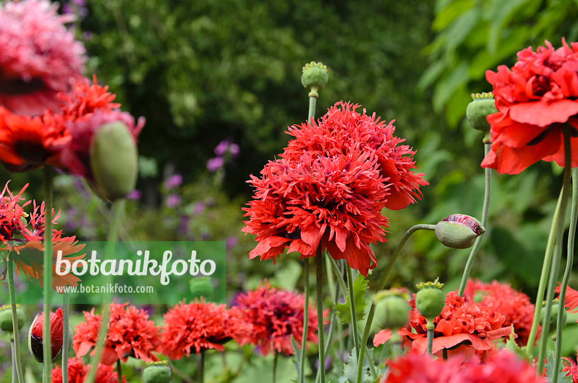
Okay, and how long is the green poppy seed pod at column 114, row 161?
3.3 cm
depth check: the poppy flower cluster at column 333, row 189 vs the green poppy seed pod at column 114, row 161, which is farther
The poppy flower cluster
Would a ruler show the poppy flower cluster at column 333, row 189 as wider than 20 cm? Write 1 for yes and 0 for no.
0
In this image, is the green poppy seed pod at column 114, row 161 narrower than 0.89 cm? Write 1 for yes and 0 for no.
0
